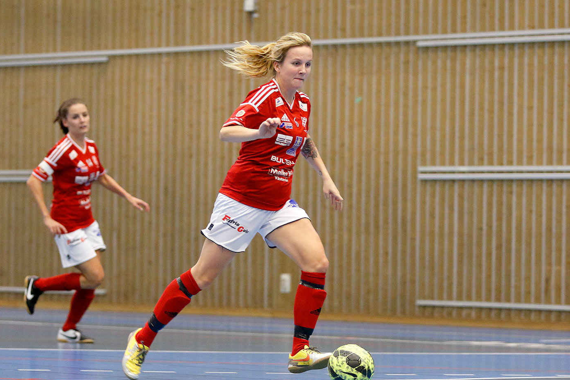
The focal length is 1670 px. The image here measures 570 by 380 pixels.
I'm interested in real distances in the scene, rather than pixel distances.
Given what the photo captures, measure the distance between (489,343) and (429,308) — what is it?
194 inches

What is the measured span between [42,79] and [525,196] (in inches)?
307

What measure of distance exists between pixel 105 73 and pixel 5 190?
7.68 feet

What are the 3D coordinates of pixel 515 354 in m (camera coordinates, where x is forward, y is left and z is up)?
(12.87, -1.78, -1.27)

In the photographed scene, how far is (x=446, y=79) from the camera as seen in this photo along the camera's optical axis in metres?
20.0

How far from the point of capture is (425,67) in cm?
2020

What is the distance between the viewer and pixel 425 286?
2001 centimetres

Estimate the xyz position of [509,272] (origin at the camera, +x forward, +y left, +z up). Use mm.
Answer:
(19325, -2609, -954)

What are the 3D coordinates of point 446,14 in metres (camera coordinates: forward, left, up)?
(19.98, -1.94, 2.11)

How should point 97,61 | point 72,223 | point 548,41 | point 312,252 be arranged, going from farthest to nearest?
1. point 97,61
2. point 548,41
3. point 72,223
4. point 312,252

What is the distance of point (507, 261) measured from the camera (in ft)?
63.5

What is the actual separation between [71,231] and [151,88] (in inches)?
361

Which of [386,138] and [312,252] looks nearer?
[312,252]

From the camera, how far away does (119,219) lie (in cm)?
2272

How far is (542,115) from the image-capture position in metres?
19.2

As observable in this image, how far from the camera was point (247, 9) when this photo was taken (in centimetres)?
2150

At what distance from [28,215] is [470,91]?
7.13m

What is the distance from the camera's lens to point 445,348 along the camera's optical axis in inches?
547

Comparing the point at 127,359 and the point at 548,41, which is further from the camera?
the point at 548,41

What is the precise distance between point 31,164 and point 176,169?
2475 millimetres

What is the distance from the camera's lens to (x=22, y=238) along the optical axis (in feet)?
77.5

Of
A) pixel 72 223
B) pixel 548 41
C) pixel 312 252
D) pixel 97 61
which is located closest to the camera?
pixel 312 252

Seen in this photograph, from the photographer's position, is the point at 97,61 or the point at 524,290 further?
the point at 97,61
